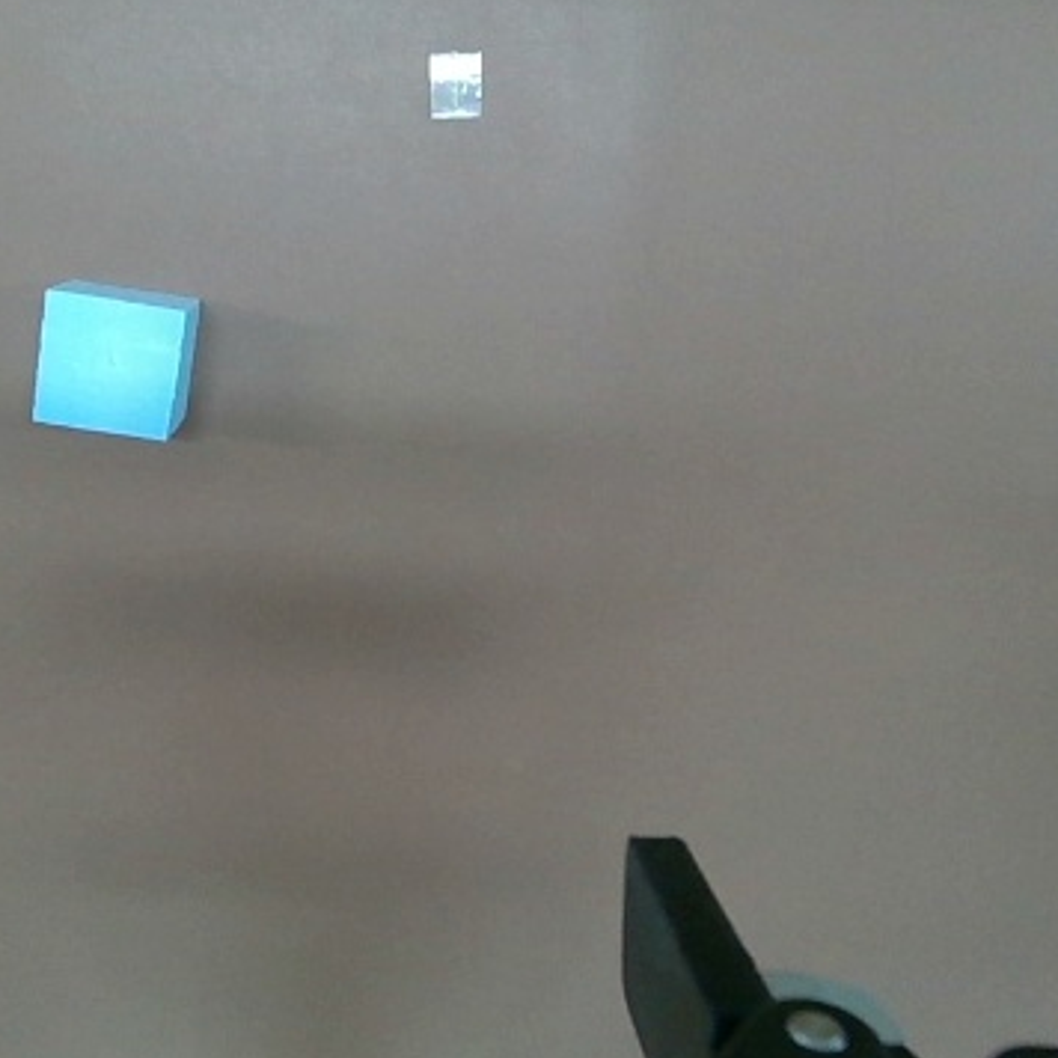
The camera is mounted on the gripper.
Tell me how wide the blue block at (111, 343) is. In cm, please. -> 6.7cm
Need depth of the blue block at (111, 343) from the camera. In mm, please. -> 510mm
